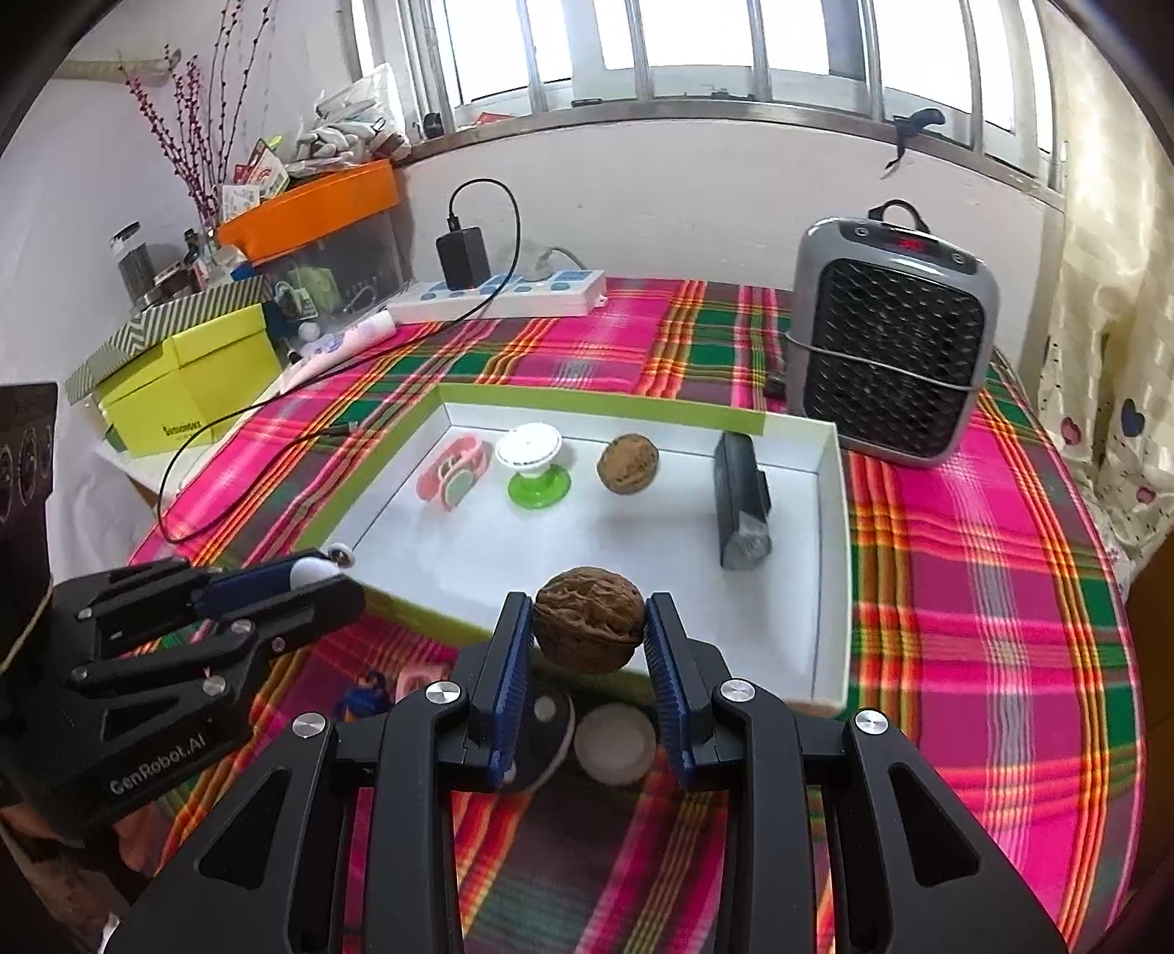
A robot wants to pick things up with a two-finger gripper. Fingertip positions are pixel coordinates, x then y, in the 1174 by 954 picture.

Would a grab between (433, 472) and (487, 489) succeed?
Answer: Yes

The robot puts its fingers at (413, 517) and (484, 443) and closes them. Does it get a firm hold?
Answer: Yes

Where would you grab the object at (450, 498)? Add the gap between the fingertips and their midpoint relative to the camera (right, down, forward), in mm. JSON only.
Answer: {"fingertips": [[423, 524], [500, 446]], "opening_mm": 70, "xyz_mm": [-68, -5, 252]}

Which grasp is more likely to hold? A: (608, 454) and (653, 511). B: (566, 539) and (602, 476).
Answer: A

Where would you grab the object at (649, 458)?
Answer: [[588, 479], [672, 478]]

